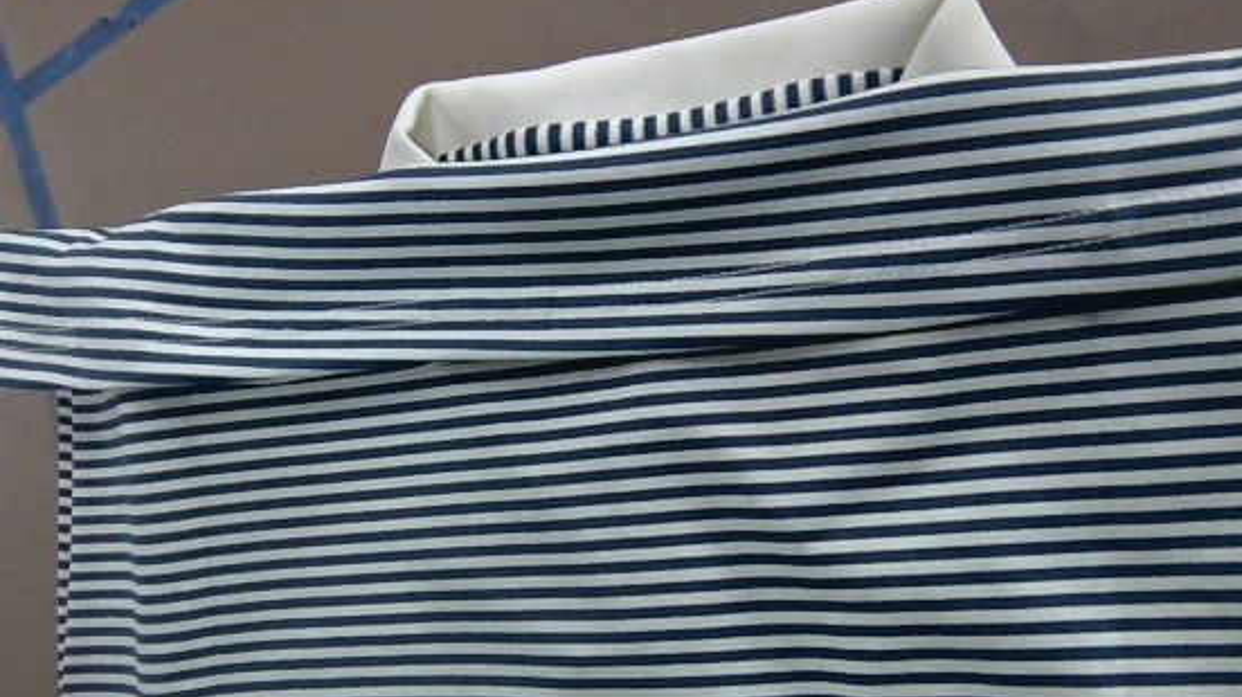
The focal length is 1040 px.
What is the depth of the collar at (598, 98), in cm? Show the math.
Real size ≈ 16.8 cm
Opposite edges: (387, 141), (987, 20)
Size in the image = √((987 - 387)² + (141 - 20)²) = 612 px
Depth = focal length · real size / size in the image = 1040 · 16.8 / 612 = 28.5 cm
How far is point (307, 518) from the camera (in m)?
0.31
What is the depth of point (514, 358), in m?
0.28
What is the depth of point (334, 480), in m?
0.31
